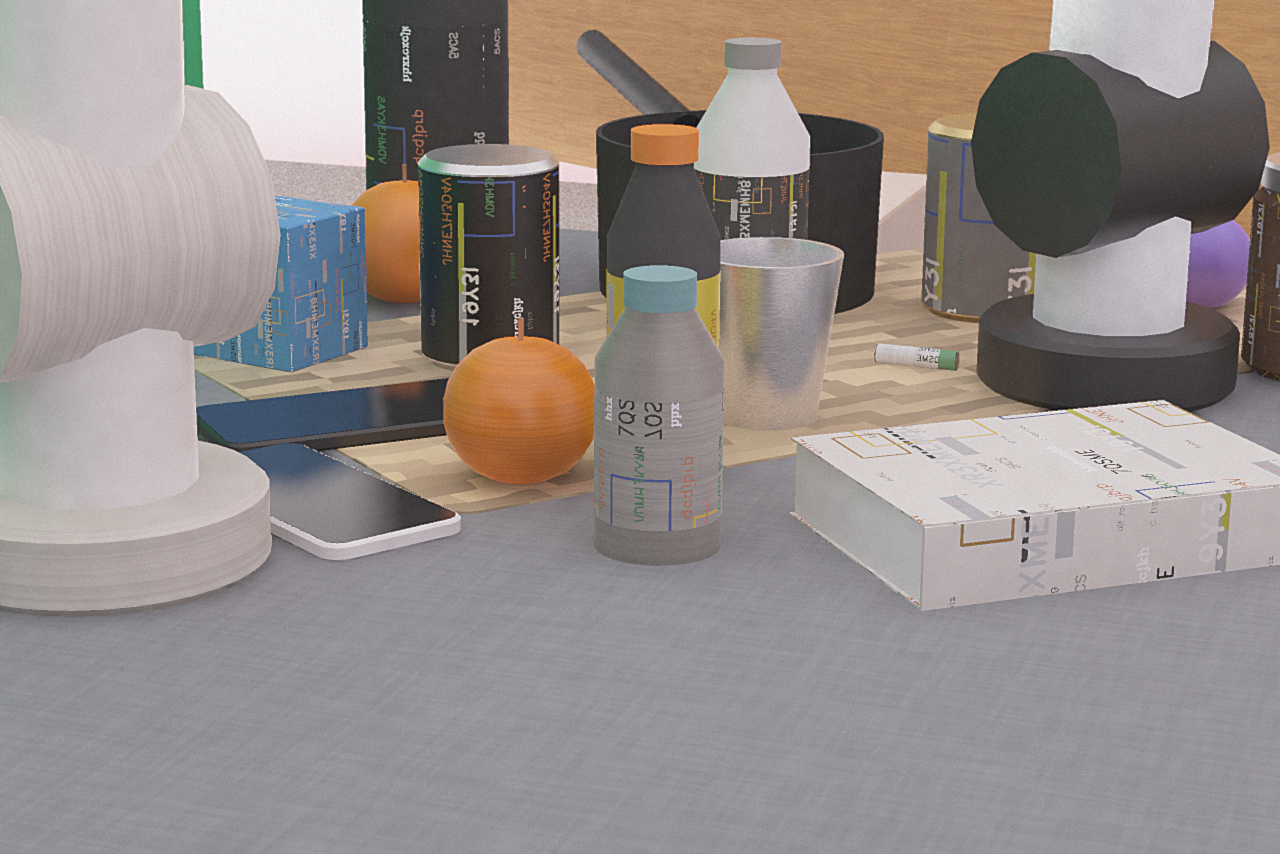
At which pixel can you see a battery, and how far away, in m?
[917,357], 1.322 m

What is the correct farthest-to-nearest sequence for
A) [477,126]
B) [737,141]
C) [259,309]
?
[477,126]
[737,141]
[259,309]

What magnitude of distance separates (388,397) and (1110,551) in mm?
394

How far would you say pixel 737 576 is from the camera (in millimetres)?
1012

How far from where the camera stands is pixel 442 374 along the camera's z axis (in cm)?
130.6

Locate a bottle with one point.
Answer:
[658,426]

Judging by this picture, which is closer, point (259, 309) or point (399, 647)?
point (399, 647)

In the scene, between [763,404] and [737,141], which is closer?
[763,404]

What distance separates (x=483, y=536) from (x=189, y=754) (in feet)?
0.803

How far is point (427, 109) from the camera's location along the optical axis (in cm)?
148.2

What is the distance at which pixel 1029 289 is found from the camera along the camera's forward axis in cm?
141.9

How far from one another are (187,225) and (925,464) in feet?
1.046

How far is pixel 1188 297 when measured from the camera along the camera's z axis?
144.4 cm

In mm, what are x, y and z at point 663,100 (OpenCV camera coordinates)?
(15, -205, 1569)

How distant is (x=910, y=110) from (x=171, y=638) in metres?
4.835

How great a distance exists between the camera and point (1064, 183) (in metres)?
1.225

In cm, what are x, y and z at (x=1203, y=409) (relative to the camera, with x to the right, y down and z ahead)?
(28.4, -0.9, 125.8)

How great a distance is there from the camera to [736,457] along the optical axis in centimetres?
116.7

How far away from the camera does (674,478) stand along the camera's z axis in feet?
3.325
